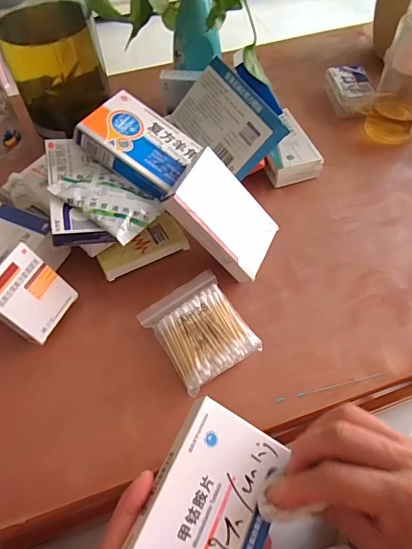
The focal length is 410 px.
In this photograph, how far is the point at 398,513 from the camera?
7.81 inches

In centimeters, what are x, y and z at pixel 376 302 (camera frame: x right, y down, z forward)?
(17.4, 2.8, 41.4)

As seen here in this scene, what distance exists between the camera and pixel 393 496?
0.200 metres

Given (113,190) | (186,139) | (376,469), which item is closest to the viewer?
(376,469)

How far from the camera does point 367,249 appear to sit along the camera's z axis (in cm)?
45.1

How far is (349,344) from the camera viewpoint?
1.259 feet

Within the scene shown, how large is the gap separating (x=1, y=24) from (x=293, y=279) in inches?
16.93

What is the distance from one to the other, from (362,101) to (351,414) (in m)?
0.493

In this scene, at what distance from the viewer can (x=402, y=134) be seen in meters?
0.553

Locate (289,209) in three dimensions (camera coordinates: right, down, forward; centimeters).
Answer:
(10.1, -7.9, 49.2)

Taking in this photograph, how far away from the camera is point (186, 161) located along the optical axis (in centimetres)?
43.3

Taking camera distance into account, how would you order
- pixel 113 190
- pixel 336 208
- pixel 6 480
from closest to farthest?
pixel 6 480
pixel 113 190
pixel 336 208

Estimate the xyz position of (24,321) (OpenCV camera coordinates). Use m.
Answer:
(-0.167, 0.043, 0.374)

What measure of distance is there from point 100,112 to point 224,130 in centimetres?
13.9

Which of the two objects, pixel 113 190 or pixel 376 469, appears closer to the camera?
pixel 376 469

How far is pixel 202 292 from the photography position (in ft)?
1.329

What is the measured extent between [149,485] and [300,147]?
420 millimetres

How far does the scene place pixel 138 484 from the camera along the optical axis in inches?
9.13

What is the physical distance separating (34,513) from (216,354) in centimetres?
19.1

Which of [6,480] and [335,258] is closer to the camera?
[6,480]

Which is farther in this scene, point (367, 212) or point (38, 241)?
point (367, 212)

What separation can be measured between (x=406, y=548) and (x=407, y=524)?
0.015 m

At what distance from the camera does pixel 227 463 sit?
0.814 ft
